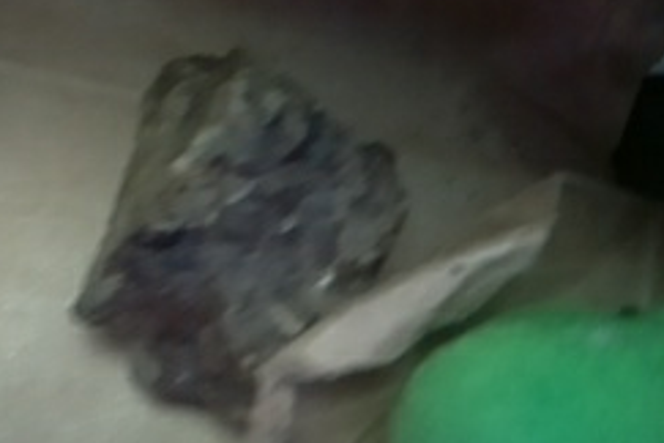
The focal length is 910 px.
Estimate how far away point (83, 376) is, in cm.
10.6
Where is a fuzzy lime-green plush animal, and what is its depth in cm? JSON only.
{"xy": [556, 433], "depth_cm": 7.8}
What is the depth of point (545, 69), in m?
0.116
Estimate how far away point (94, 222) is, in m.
0.109
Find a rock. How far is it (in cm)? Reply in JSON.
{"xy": [258, 214], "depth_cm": 8.8}
